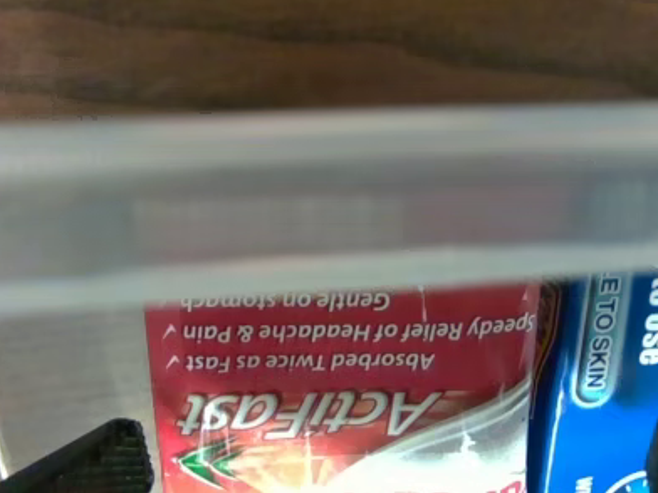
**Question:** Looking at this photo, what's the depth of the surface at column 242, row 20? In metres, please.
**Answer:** about 0.108 m

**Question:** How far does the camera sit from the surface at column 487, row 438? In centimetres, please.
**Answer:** about 9.7 cm

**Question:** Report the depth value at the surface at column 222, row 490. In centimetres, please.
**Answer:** about 10.0 cm

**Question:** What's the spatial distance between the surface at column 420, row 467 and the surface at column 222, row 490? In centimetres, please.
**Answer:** about 3.6 cm

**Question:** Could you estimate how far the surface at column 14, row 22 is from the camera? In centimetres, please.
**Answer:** about 10.9 cm

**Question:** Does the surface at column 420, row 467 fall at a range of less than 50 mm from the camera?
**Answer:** no

